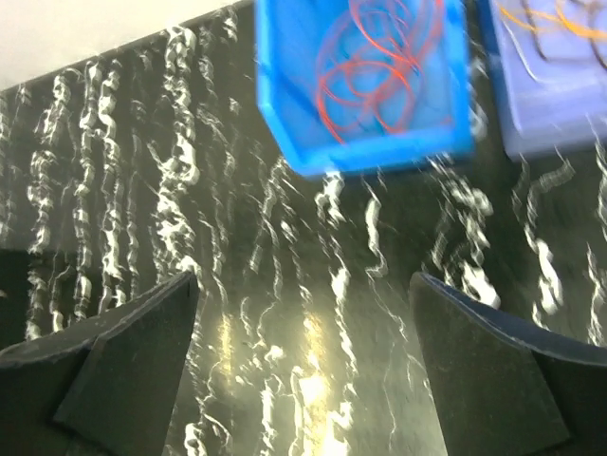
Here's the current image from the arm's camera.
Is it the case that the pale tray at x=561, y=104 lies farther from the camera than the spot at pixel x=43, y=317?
No
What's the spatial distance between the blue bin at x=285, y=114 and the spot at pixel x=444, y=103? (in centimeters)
Best guess: 14.9cm.
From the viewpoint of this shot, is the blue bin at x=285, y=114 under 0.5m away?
Yes
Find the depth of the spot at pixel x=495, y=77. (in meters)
Depth: 0.305m.
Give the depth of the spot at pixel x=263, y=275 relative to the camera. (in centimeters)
Approximately 40.0cm.
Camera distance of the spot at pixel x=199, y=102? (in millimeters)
I'd say 459mm.
